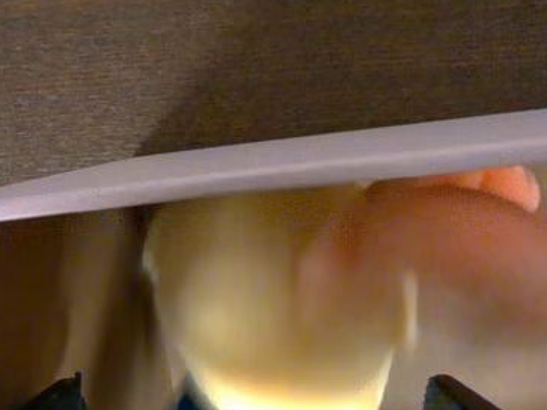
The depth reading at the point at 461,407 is 78 millimeters.
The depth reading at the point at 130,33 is 156 millimeters.
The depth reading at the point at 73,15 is 157 millimeters.
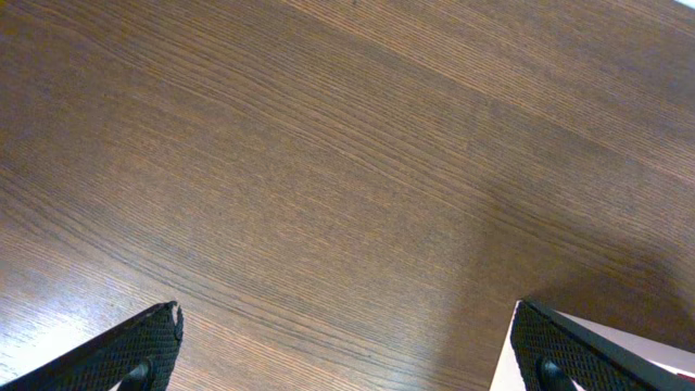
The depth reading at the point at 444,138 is 313 millimeters.
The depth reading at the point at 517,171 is 313 millimeters.
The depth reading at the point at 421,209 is 311 millimeters.
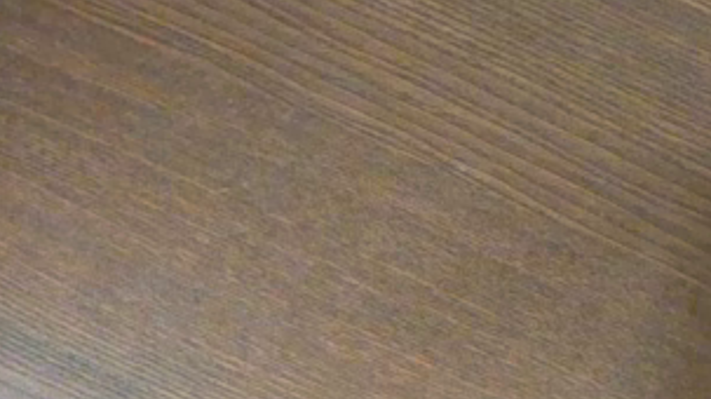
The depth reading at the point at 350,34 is 323 millimeters.
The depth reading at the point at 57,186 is 334 millimeters.
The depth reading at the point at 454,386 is 302 millimeters.
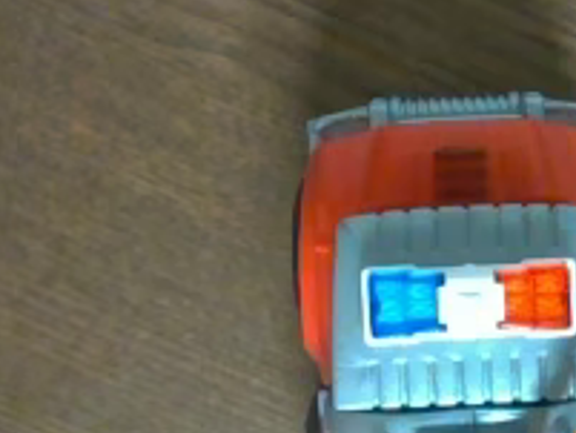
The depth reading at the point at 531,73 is 196 millimeters.
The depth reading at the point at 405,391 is 131 millimeters.
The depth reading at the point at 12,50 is 214 millimeters.
